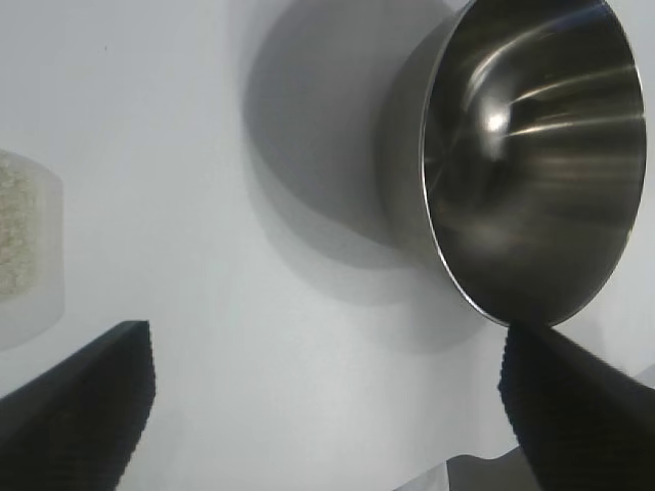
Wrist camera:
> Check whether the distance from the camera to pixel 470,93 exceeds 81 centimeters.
No.
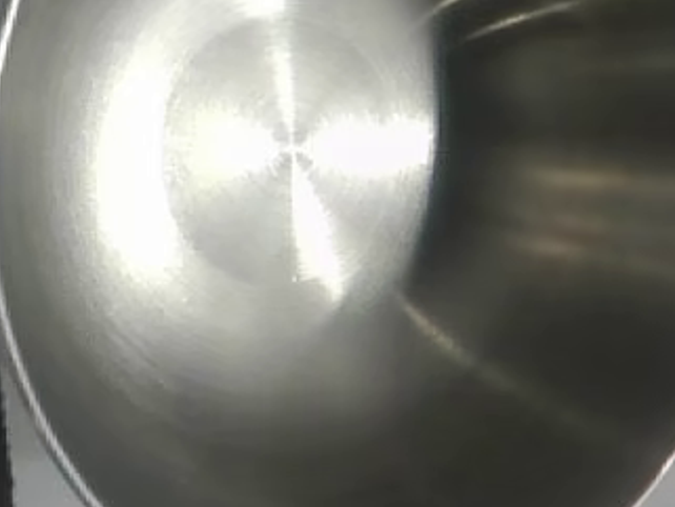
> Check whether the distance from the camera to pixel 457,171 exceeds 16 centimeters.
Yes.
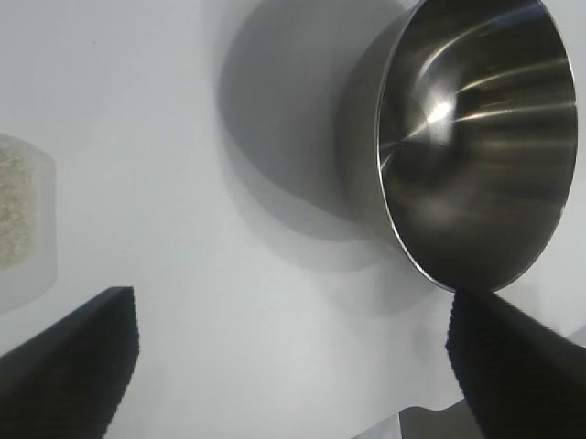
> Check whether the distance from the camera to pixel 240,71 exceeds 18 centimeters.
Yes.
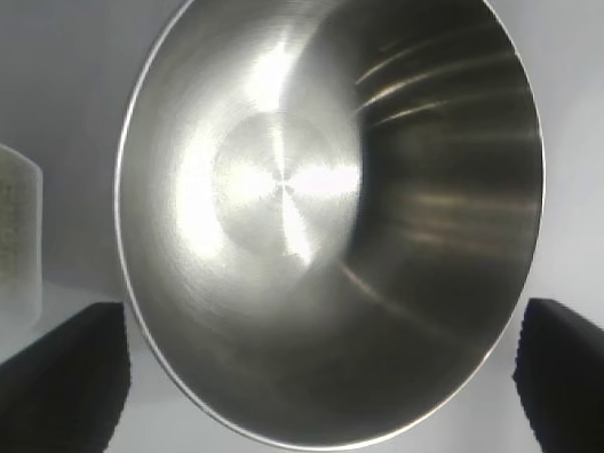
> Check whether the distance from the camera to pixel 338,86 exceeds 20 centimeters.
Yes.
